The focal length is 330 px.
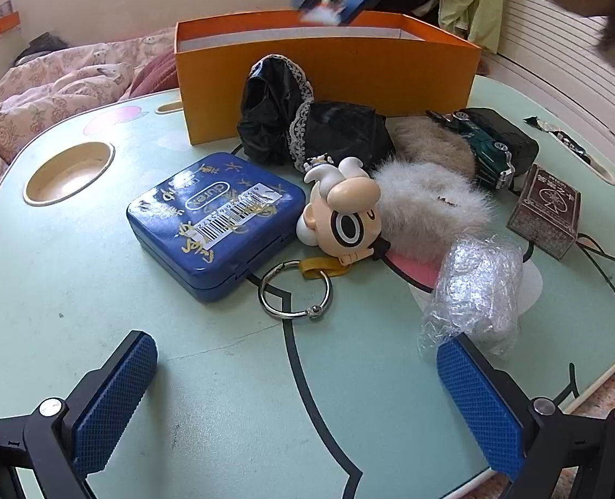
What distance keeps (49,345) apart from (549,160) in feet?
1.183

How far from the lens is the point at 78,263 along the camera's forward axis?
0.136m

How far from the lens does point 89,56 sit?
629 millimetres

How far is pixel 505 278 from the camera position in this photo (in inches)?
4.13

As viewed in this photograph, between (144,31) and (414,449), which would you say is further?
(144,31)

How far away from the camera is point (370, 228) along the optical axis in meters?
0.128

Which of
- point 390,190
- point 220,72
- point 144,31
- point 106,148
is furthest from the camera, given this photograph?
point 144,31

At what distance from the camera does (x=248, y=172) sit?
5.98 inches

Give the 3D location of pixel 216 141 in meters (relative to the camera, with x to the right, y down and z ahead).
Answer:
(-0.061, -0.073, 0.210)

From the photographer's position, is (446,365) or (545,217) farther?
(545,217)

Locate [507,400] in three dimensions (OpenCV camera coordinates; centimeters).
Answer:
(5.1, 3.8, 6.7)

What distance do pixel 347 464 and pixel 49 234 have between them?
186 mm

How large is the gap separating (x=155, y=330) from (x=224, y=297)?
3.1 centimetres

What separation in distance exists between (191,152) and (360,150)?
111mm

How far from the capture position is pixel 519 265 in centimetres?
10.9

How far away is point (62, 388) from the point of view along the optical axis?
9.4 centimetres

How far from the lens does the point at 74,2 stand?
2.703 ft

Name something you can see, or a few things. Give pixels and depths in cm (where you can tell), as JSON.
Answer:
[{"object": "cartoon figure keyring", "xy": [346, 216]}, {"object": "brown card box", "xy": [544, 211], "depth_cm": 14.5}, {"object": "blue tin", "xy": [216, 224], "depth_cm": 12.7}, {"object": "pale green lap table", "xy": [43, 311], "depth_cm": 11.6}]
